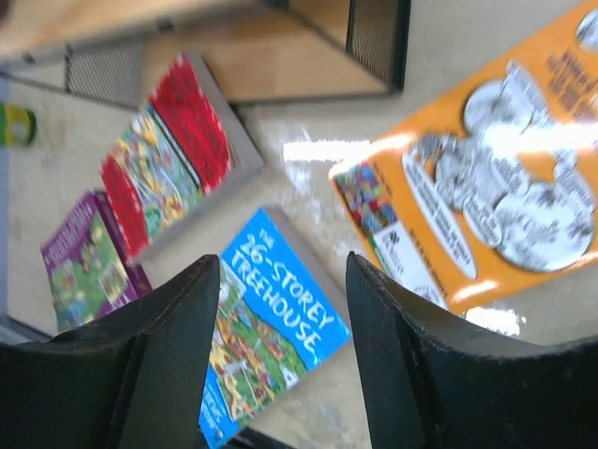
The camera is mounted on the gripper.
1. Tapping the orange book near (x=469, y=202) on its left edge sends it which way, toward the centre or away from the centre of the image?
away from the centre
2. In a sideways sweep starting at the far left edge of the camera view, does the gripper line up with the orange book before or after its current spot?
after
